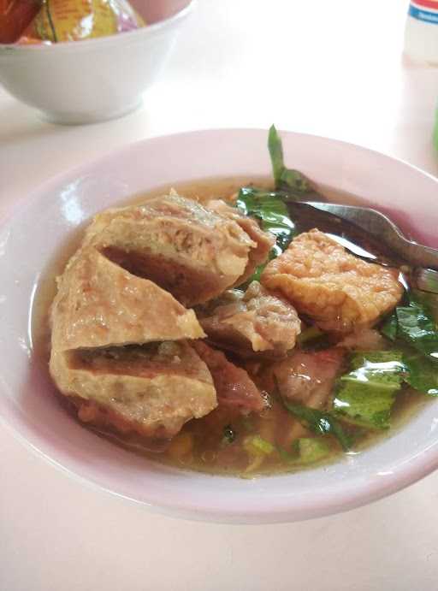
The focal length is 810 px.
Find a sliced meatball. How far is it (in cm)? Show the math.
Position in the image: (174, 246)
Edge pixels: (90, 226), (247, 263)
Size in pixels = sqrt((247 - 90)^2 + (263 - 226)^2) = 161 px
True size: about 6.0 cm
Distance from the camera = focal length * true size / size in pixels = 810 * 6.0 / 161 = 30.2 cm
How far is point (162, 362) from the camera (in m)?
0.30
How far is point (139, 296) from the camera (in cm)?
28.5
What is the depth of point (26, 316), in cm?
33.9
